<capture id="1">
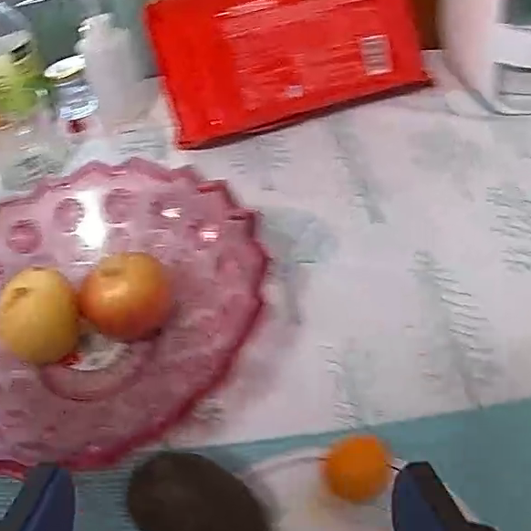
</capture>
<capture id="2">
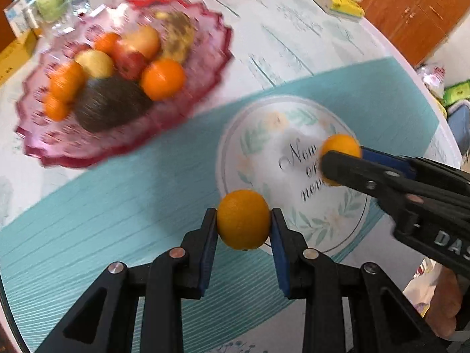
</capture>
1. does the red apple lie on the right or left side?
left
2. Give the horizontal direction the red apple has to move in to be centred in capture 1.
right
